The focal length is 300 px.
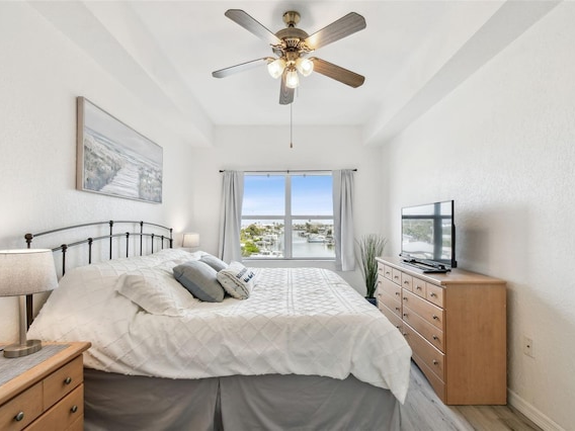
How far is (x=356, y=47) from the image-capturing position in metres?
2.68

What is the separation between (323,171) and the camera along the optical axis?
16.1 feet

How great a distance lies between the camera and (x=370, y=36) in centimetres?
254

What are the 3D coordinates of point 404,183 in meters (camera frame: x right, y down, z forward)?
(1.57, -0.43, 4.09)

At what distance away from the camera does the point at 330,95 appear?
3.71m

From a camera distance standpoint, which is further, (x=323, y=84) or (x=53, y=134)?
(x=323, y=84)

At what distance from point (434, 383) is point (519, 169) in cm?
168

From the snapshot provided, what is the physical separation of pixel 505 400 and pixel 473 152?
74.9 inches

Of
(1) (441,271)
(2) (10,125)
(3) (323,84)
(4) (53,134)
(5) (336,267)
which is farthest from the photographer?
(5) (336,267)

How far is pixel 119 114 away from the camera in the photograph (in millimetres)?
2690

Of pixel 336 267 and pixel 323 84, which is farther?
pixel 336 267

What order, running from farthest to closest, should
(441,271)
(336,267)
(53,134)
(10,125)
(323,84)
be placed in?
(336,267)
(323,84)
(441,271)
(53,134)
(10,125)

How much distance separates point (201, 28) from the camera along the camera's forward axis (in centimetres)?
243

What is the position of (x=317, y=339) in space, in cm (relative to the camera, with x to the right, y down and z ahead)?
(17, 72, 178)

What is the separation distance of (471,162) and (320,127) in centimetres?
266

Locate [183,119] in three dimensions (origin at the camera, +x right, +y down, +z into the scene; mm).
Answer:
(-1219, -1125, 3574)

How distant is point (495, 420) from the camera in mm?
1987

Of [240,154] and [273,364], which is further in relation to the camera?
[240,154]

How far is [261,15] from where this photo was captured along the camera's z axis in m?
2.28

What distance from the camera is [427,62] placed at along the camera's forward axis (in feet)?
8.57

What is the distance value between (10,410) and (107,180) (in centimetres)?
173

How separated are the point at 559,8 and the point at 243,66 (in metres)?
2.02

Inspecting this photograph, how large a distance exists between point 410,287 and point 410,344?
52cm
